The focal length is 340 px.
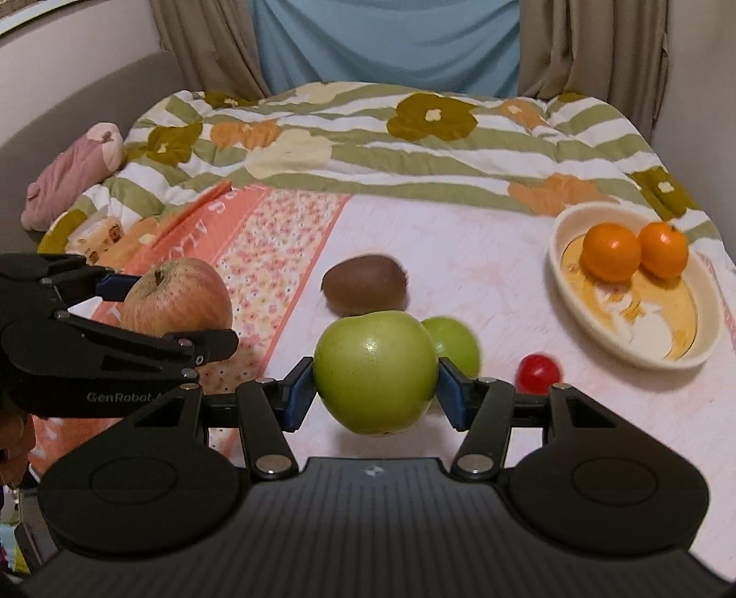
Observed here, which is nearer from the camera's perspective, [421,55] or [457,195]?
[457,195]

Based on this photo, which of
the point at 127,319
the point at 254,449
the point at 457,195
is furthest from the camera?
the point at 457,195

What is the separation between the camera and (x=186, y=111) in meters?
1.027

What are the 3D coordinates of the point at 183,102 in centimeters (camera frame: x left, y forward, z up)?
(71.7, 103.0, 68.4)

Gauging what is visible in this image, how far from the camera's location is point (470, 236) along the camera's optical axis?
0.325 metres

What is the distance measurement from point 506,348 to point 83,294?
0.948 ft

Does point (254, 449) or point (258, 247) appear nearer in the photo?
point (254, 449)

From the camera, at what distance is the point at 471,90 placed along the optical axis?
4.221 ft

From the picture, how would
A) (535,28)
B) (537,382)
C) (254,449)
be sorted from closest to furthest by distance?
(254,449), (537,382), (535,28)

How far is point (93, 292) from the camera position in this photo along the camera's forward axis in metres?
0.161

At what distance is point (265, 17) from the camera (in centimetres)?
115.2

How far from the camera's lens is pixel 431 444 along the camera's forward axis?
0.197 m

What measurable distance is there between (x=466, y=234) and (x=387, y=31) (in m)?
1.311

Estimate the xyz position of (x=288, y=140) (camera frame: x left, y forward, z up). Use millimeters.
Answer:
(238, 902, 404)

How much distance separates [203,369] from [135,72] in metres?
1.404

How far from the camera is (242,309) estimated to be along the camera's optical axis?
28.6 cm

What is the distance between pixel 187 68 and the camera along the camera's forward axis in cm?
121.6

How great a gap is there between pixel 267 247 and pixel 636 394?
1.190 feet

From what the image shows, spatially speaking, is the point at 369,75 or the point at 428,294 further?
the point at 369,75

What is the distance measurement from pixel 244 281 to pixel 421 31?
137.5 cm

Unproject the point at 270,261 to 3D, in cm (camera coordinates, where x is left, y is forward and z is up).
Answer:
(9.8, 32.5, 2.1)

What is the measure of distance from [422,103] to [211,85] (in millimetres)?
1047

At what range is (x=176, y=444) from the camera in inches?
2.22
